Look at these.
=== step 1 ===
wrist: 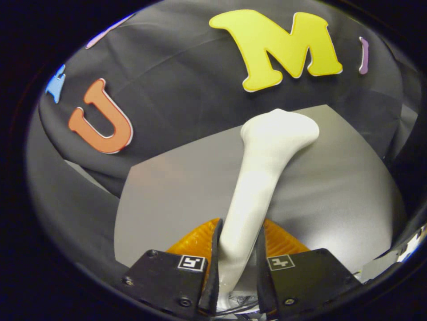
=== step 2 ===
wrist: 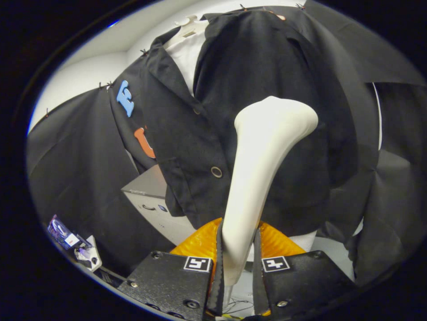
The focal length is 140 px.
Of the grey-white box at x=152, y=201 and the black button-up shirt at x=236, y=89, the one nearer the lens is the black button-up shirt.
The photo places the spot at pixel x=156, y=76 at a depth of 22.6 cm.
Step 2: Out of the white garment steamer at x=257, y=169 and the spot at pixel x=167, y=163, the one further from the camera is the spot at pixel x=167, y=163.
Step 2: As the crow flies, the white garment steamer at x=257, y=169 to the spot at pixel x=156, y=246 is 169.2 cm.
